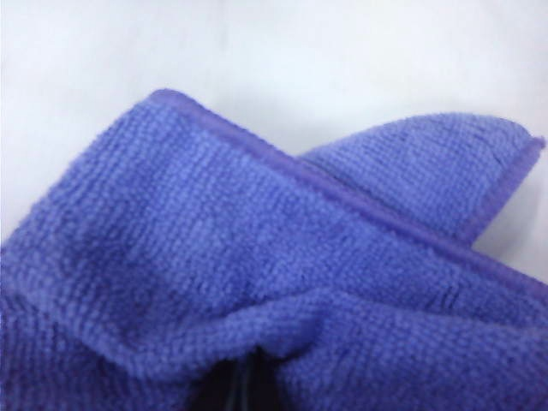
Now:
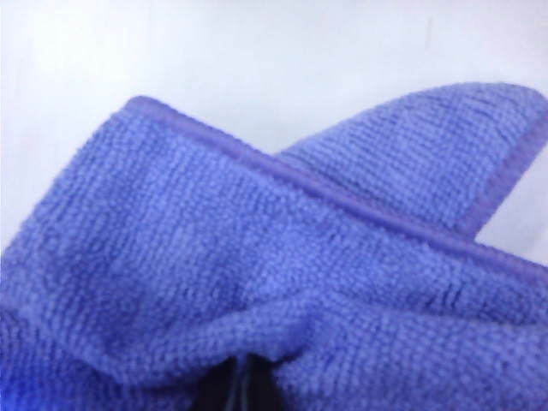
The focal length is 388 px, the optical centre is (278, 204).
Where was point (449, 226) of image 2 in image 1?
moved
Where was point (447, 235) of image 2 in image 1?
moved
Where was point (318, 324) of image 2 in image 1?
moved
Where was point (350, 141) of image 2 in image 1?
moved
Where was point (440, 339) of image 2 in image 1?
moved
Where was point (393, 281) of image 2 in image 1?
moved
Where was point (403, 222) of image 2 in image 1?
moved
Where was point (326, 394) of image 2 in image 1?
moved
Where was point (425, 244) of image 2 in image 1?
moved
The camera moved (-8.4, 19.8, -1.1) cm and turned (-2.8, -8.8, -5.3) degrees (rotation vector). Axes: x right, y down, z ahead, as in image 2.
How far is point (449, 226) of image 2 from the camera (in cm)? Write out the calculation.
Match in image 1: it moved, so can't triangulate
Estimated depth ≈ 10.6 cm
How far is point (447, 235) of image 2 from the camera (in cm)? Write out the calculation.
Match in image 1: it moved, so can't triangulate
Estimated depth ≈ 10.2 cm
